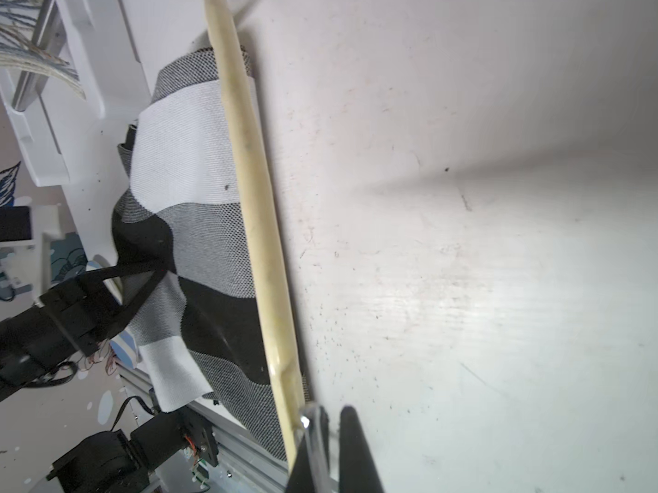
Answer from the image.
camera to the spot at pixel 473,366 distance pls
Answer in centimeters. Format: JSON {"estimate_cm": 17.2}
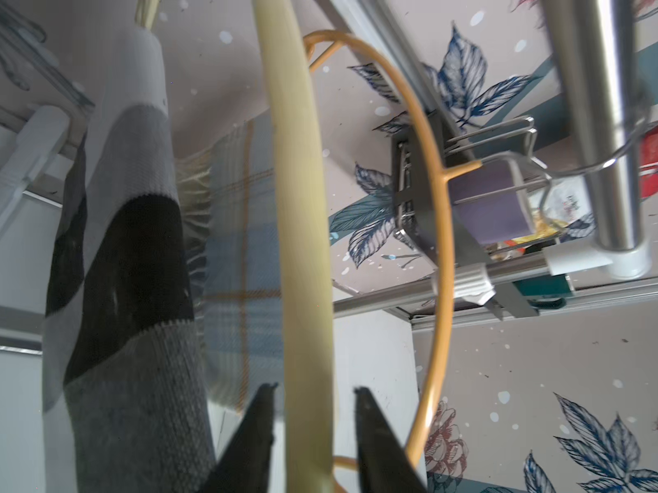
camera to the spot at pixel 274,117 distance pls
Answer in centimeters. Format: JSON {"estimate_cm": 7.7}
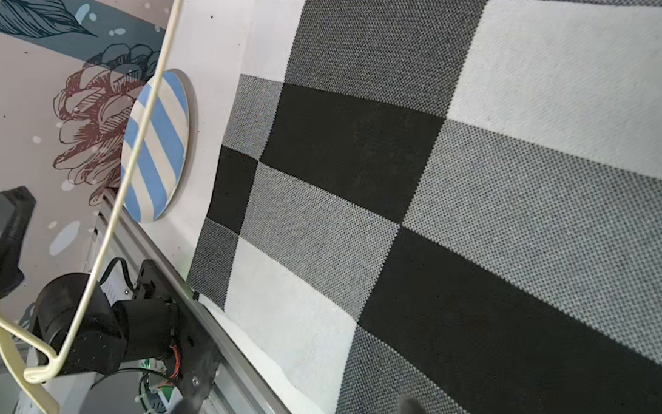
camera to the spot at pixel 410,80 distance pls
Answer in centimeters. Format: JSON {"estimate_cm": 30.0}
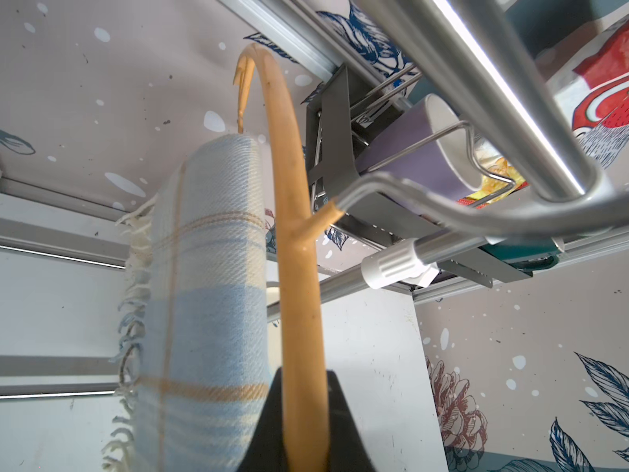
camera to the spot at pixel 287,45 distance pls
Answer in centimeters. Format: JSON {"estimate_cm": 23.1}
